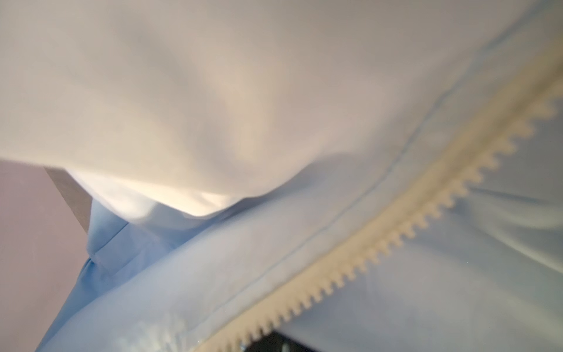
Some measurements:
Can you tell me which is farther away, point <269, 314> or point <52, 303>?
point <52, 303>
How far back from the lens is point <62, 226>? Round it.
50 centimeters
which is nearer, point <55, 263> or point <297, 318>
point <297, 318>
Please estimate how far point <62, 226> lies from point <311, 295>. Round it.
73 centimeters
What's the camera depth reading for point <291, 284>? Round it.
8 centimeters
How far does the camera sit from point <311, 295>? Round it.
8 centimeters
